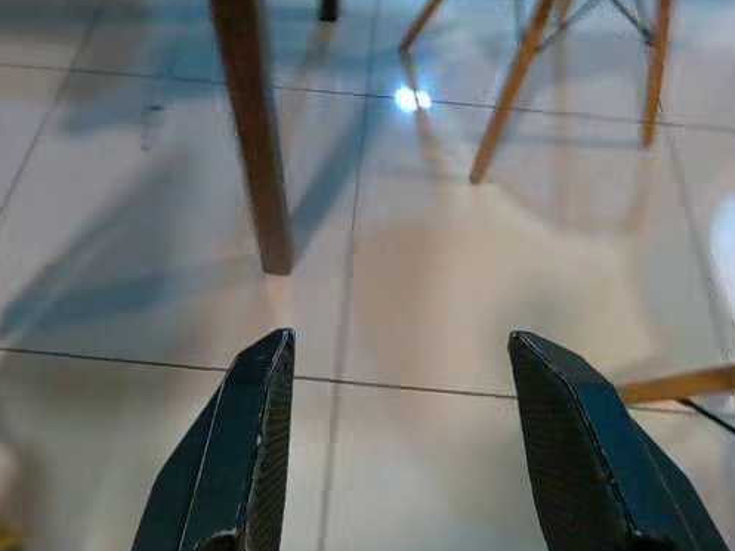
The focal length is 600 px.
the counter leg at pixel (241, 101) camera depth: 609 mm
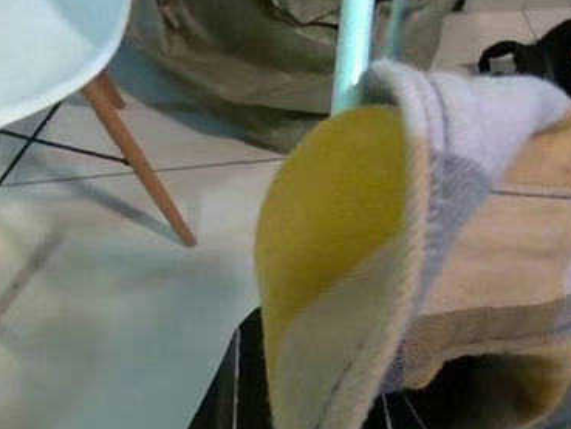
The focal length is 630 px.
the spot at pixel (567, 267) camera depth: 94 mm
